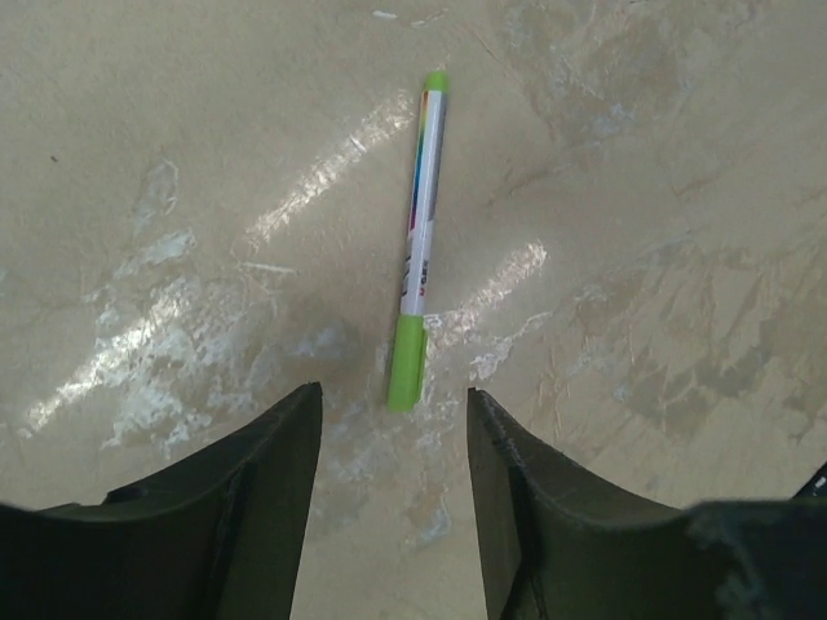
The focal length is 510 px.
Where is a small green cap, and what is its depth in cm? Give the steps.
Position in the image: (411, 339)
Edges: (402, 410), (413, 315)
Span in the image = √((413 − 402)² + (410 − 315)²) = 96 px
True span ≈ 4.2 cm
Distance = focal length × true span / span in the image = 510 × 4.2 / 96 = 22.3 cm
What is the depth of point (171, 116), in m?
0.194
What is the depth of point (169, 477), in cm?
7.9
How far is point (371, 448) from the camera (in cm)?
22.5
